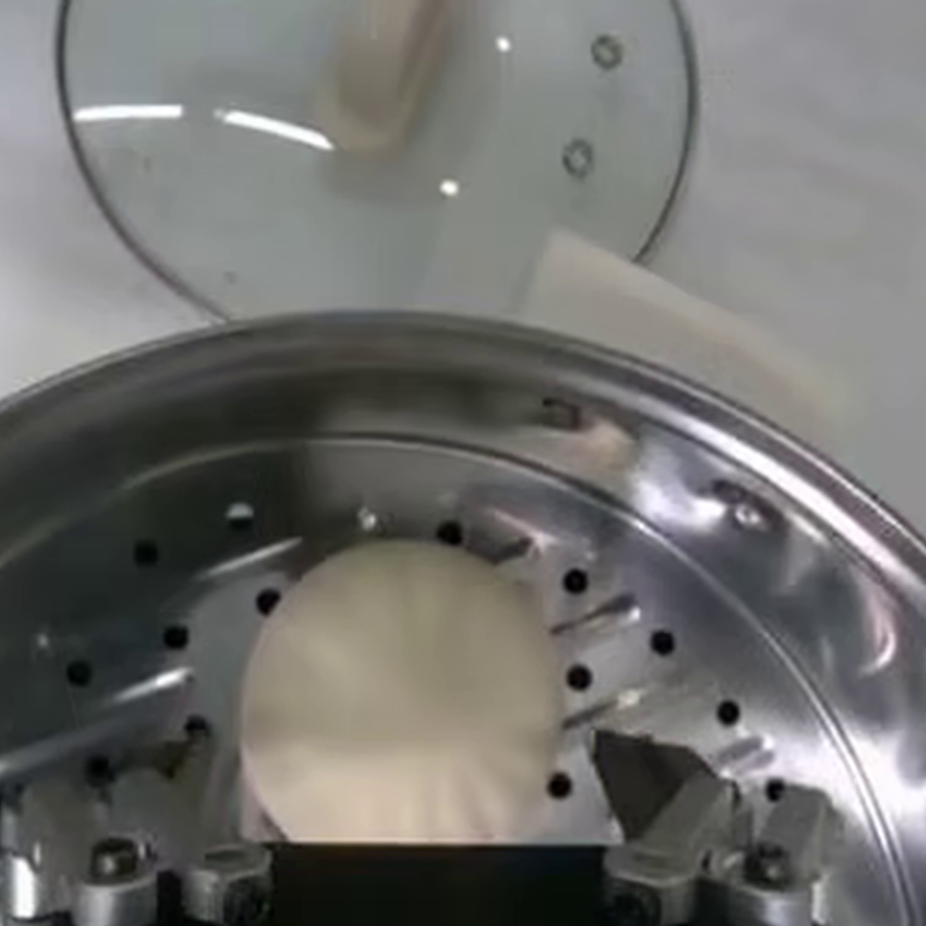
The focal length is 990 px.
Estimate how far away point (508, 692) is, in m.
0.215
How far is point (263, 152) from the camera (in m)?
0.432
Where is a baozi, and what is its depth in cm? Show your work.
Pixel: (399, 692)
Opposite edges: (242, 692), (565, 692)
Size in pixels = 565 − 242 = 323 px
Real size ≈ 7.3 cm
Distance = focal length × real size ÷ size in pixels = 990 × 7.3 ÷ 323 = 22.4 cm
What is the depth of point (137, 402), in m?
0.196
